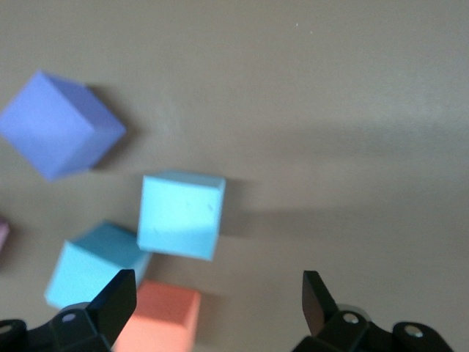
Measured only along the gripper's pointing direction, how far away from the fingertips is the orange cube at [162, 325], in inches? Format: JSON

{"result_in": 2.9}

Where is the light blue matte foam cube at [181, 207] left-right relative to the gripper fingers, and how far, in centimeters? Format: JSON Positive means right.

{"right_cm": -3.4}

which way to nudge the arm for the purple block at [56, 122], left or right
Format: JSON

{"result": "left"}

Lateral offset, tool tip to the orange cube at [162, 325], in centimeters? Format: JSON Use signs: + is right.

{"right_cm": -5.4}

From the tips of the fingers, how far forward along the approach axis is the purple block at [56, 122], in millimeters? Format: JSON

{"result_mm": 67}

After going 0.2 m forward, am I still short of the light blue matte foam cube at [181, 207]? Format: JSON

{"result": false}

